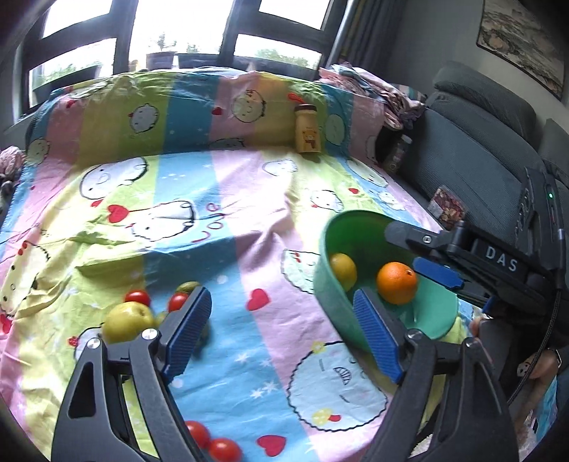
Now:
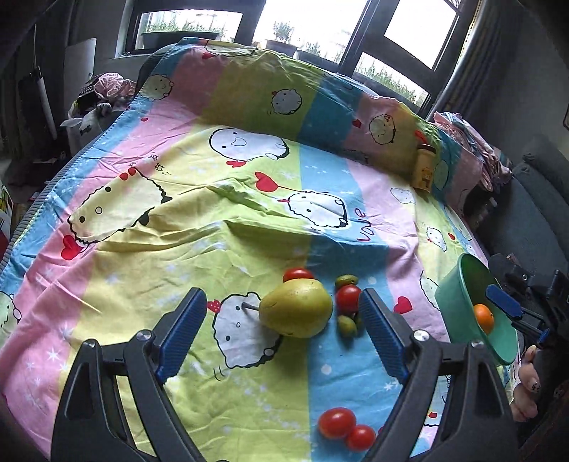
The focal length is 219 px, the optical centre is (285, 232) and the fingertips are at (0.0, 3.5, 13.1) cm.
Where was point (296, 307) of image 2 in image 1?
[111, 332]
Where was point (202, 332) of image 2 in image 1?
[67, 364]
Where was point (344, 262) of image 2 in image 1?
[184, 269]
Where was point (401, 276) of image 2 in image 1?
[258, 264]
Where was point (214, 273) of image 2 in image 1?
[70, 315]
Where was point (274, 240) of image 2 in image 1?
[113, 270]
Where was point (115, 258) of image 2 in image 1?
[27, 322]
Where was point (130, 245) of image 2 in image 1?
[31, 308]
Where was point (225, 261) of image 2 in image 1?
[77, 302]
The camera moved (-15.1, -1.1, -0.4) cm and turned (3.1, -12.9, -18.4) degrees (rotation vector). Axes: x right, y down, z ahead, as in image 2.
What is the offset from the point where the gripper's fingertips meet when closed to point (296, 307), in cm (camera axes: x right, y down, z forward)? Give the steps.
In image 1: (111, 332)
Lens distortion: too large to triangulate
Depth by eye ≈ 16.6 cm
Right of the camera ≈ 0.9 cm
Down from the camera ≈ 5.9 cm
From the fingertips = (right, down, depth) - fingertips = (0.9, 5.9, 16.6) - (0.0, 3.5, 13.1) = (0.9, 2.4, 3.5) cm
Between the fingers? no
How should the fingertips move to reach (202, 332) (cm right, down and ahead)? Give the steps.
In image 1: (67, 364)
Lens distortion: too large to triangulate
Depth by eye ≈ 14.6 cm
Right of the camera ≈ -6.3 cm
Down from the camera ≈ 7.6 cm
From the fingertips = (right, down, depth) - fingertips = (-6.3, 7.6, 14.6) - (0.0, 3.5, 13.1) = (-6.3, 4.1, 1.5) cm
Between the fingers? no
